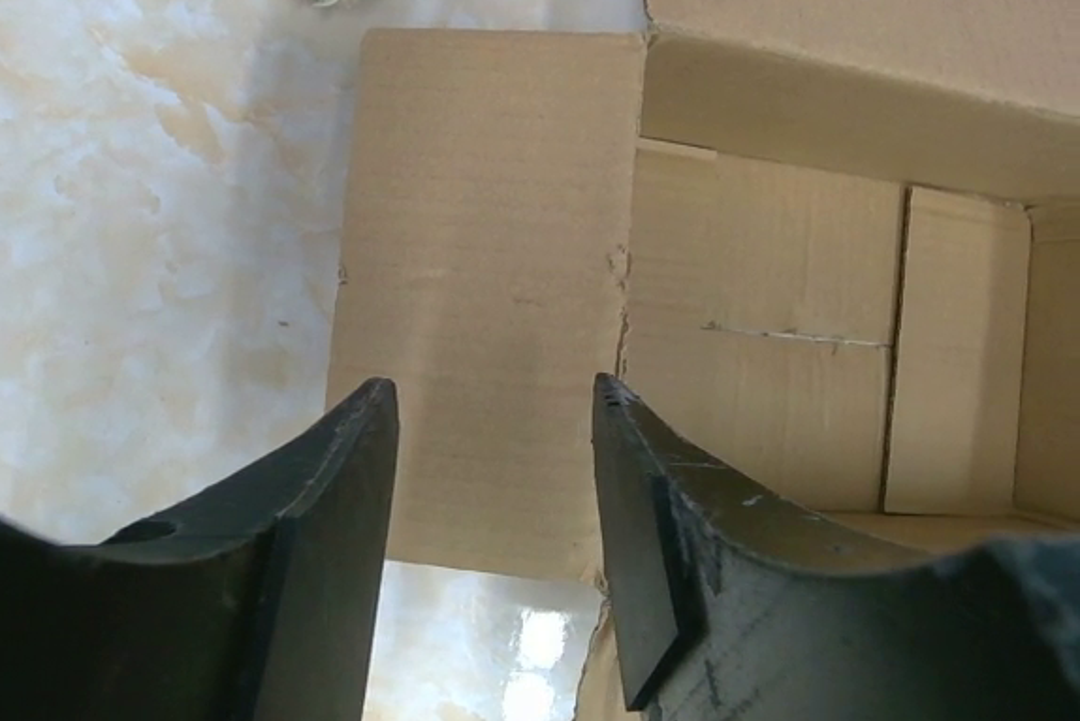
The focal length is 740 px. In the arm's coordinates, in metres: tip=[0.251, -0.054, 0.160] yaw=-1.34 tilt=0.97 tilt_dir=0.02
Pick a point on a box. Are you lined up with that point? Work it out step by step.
Box: at (785, 206)
Going straight down, the gripper lands at: (438, 383)
Offset right in the image: about 0.175 m
Offset up in the image: about 0.073 m
Image right, in the arm's axes = (cos(yaw), sin(yaw)) = (cos(-1.34), sin(-1.34)) = (0.229, -0.973)
Image up, in the arm's axes = (-sin(yaw), cos(yaw)) = (0.973, 0.229)
Move = offset right * image right + offset up * image up = 0.175 * (0.229, -0.973) + 0.073 * (0.973, 0.229) = (0.111, -0.154) m
New position = tip + move = (0.251, -0.054) + (0.111, -0.154) = (0.362, -0.208) m
Distance to move = sqrt(0.111^2 + (-0.154)^2) = 0.190 m
Lined up (within 0.02 m)? 0.190 >= 0.02, so no
